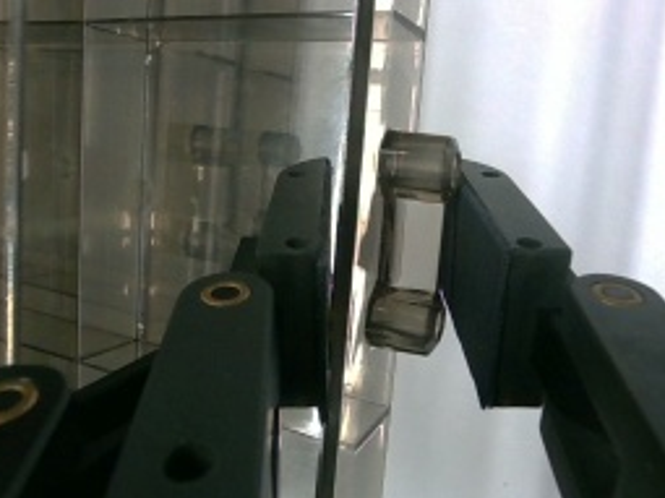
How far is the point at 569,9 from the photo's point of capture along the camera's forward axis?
154 millimetres

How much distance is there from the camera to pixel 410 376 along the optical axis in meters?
0.192

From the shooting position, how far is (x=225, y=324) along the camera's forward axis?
0.072 m

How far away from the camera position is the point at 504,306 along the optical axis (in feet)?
0.259

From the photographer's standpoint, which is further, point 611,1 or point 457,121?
point 457,121

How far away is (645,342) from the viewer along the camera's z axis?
0.064 meters

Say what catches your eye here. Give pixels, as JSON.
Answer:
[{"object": "thin panel", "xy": [361, 48]}]

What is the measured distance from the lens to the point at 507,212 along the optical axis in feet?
0.284

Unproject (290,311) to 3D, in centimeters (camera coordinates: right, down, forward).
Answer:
(-0.6, 0.9, 8.3)

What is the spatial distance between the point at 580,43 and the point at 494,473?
0.135m

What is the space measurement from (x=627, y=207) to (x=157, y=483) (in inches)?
5.78

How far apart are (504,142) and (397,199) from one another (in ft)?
0.271

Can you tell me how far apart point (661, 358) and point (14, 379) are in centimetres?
7.2

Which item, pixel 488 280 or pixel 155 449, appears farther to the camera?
pixel 488 280

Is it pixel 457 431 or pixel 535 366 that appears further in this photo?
pixel 457 431

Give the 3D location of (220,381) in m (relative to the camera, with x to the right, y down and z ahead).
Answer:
(-0.012, 0.014, 0.062)

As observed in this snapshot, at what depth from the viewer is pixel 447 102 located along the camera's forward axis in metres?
0.173

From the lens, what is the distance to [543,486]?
6.98 inches
